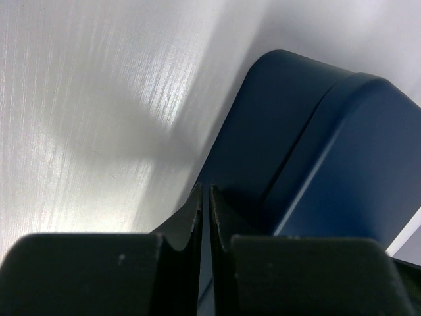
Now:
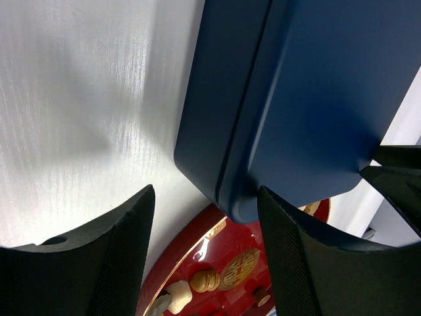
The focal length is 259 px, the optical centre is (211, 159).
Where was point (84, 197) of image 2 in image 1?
hidden
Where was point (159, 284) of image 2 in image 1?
out of view
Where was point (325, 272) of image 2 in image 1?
on the gripper
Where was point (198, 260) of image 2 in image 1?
out of view
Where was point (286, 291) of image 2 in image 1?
on the gripper
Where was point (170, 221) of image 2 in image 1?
hidden
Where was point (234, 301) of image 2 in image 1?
out of view
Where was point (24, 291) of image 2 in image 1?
on the gripper
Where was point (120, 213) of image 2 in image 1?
on the gripper
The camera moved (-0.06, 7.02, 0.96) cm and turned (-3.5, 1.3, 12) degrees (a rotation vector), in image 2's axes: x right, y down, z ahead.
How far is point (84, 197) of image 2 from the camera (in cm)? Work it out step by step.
Same point in image 1: hidden, so can't triangulate
Estimated depth ≈ 16.2 cm
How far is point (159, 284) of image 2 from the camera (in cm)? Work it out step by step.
Same point in image 1: out of view, so can't triangulate
Estimated depth ≈ 20.9 cm
